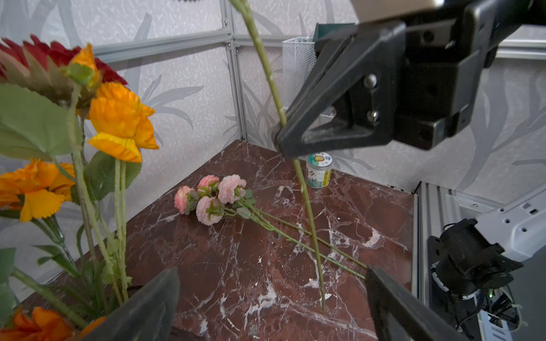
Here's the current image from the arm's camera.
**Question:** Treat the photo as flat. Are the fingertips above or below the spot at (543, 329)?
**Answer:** In the photo, the fingertips are above the spot at (543, 329).

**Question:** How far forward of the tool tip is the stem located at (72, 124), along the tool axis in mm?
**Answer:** Depth-wise, along the approach, the stem located at (72, 124) lies in front of the fingers by 104 mm.

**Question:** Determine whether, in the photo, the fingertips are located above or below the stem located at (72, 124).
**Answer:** The fingertips appear below the stem located at (72, 124) in the photo.

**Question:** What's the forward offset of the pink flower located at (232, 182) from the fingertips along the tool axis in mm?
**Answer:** Depth-wise, along the approach, the pink flower located at (232, 182) lies in front of the fingers by 370 mm.

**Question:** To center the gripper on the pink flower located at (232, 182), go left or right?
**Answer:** Relative to my fingers, the pink flower located at (232, 182) is on my left.

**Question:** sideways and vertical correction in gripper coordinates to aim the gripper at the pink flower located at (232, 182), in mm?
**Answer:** The in-plane displacement from the gripper axis to the pink flower located at (232, 182) amounts to 104 mm to the left and 168 mm down.

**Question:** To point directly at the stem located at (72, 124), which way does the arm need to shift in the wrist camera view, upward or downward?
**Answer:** To point straight at the stem located at (72, 124), the robot's hand shifts in its camera picture up.

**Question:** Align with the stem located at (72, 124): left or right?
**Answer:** Relative to the gripper, the stem located at (72, 124) is on the left.

